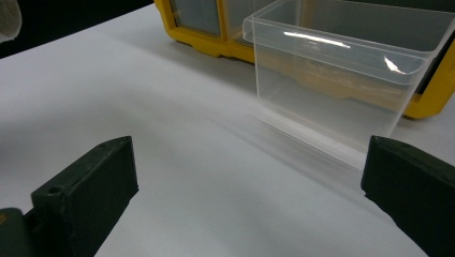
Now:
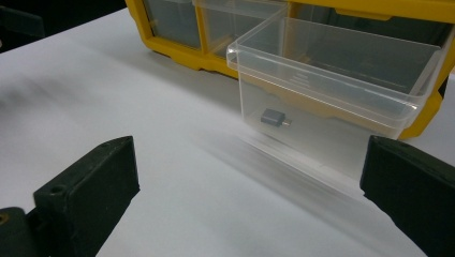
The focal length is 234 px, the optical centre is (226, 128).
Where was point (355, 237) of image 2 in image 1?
[366, 206]
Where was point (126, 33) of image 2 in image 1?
[151, 27]
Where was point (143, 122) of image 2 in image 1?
[164, 102]
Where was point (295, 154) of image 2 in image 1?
[309, 132]
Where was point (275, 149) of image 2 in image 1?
[289, 127]
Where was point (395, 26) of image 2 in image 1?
out of view
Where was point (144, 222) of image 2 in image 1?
[162, 186]
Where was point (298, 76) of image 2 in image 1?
[311, 41]
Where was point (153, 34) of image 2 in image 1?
[177, 25]
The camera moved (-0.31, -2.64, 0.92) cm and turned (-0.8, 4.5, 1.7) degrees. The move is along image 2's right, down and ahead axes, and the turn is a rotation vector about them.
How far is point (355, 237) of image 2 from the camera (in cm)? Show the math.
Match in image 1: (366, 206)
Lens distortion: small
Corrected for the turn = (366, 206) rotated by (0.8, -4.5, -1.7) degrees = (344, 195)
Parallax in y = 195 − 237 = -42 px
Pixels from centre = 195 − 128 = 67 px
Depth = (focal length × move down − pixels from centre × move ahead) / parallax = (234 × (-2.64) − 67 × 0.92) / (-42) = (-617.76 − 61.64) / (-42) = -679.4 / (-42) = 16.2 cm
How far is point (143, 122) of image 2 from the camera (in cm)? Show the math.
Match in image 1: (164, 102)
Lens distortion: small
Corrected for the turn = (164, 102) rotated by (0.8, -4.5, -1.7) degrees = (143, 100)
Parallax in y = 100 − 122 = -22 px
Pixels from centre = 100 − 128 = -28 px
Depth = (focal length × move down − pixels from centre × move ahead) / parallax = (234 × (-2.64) − (-28) × 0.92) / (-22) = (-617.76 − (-25.76)) / (-22) = -592 / (-22) = 26.9 cm
